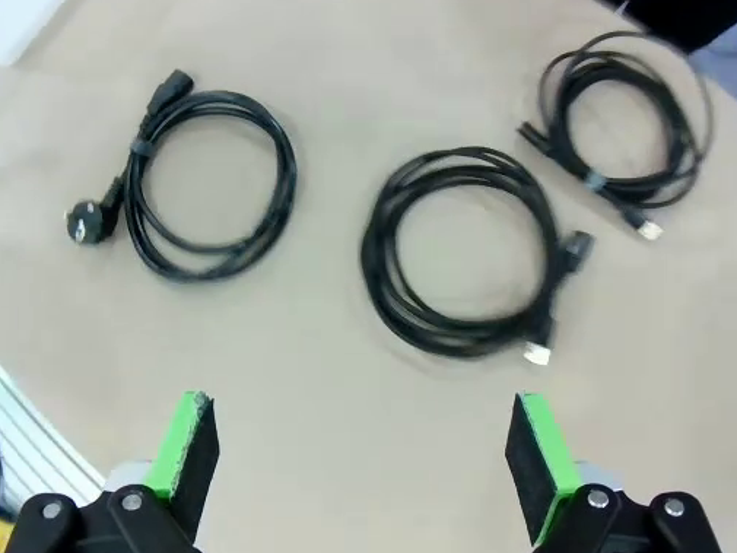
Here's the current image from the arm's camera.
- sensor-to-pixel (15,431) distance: 22.2 inches
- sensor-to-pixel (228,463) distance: 15.3 inches
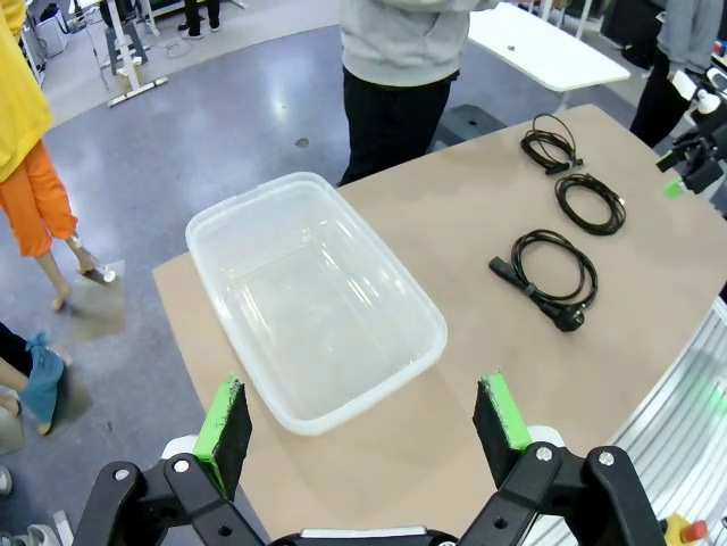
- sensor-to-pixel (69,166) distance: 83.0 inches
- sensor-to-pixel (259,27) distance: 124.6 inches
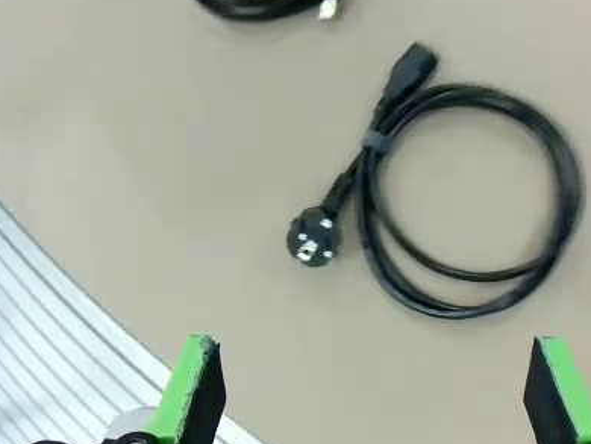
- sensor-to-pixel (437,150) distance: 14.6 inches
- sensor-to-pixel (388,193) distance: 14.8 inches
